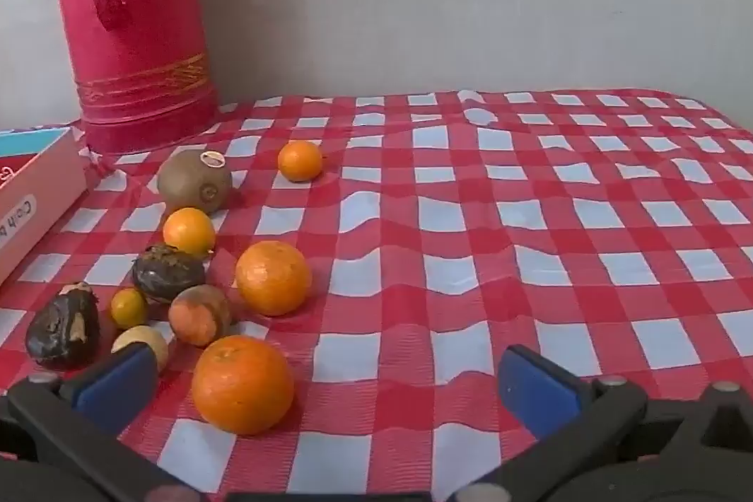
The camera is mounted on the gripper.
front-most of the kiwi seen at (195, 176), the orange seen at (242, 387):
The orange
